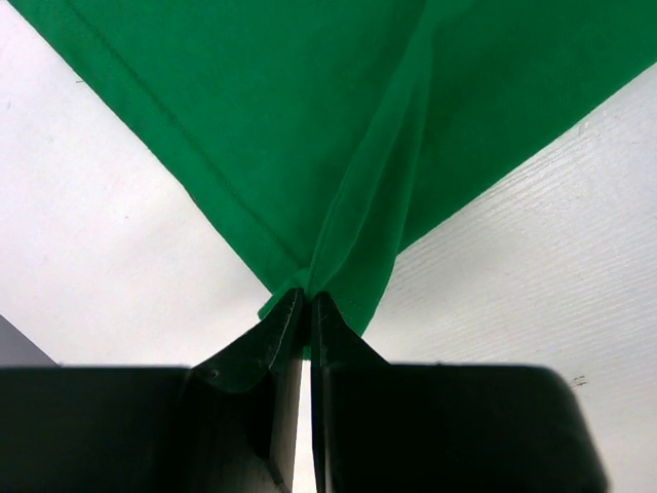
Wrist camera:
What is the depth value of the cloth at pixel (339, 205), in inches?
around 6.6 inches
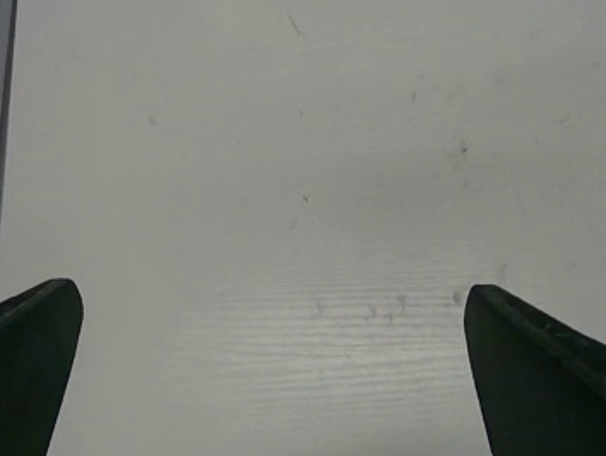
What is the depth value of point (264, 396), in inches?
around 14.5 inches
